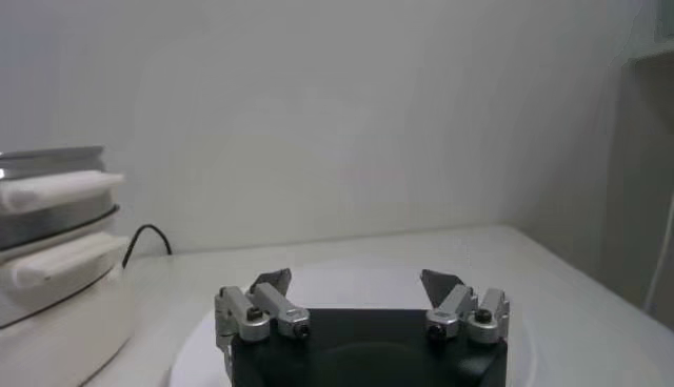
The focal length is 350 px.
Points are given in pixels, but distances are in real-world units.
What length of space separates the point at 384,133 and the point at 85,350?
0.518 m

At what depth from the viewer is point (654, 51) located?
55.9 centimetres

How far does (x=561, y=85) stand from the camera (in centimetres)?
61.3

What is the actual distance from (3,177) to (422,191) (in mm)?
573

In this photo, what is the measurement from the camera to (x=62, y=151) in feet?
0.994

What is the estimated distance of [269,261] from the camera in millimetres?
599

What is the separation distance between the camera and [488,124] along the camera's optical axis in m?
0.629

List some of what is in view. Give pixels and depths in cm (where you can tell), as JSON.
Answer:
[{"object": "steamer", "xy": [53, 263], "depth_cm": 26.5}, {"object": "dark cord", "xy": [145, 226]}, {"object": "plate", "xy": [194, 358], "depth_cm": 31.0}]

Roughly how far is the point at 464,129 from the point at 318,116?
26.9cm

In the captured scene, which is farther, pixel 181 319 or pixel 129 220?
pixel 129 220

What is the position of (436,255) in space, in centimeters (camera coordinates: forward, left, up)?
(54.7, -15.2, -9.5)

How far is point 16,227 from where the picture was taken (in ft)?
0.873

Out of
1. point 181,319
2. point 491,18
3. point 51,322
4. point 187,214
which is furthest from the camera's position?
point 187,214

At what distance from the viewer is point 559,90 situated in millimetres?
616

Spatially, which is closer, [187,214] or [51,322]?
[51,322]

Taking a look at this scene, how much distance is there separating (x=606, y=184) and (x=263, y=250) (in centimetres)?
66.6

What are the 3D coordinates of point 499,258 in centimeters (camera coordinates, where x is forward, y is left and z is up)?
(51.2, -23.7, -9.4)

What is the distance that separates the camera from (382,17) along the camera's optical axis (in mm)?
590
